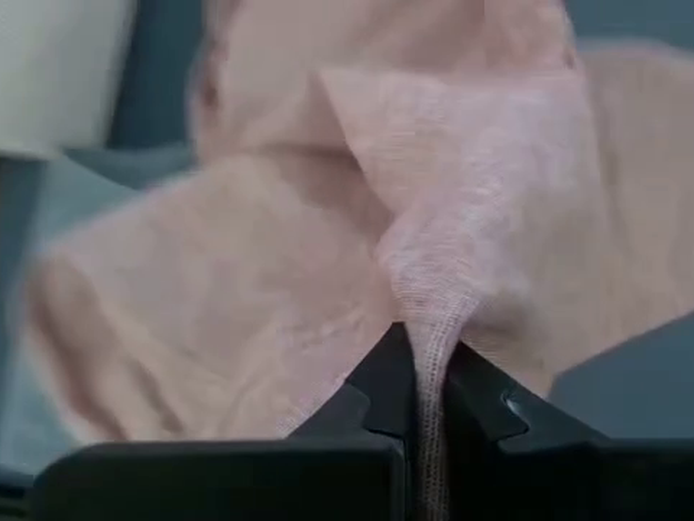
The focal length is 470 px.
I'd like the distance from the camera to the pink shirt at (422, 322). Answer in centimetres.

9.1

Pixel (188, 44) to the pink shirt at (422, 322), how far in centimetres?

38.9

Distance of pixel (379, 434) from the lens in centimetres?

5.9

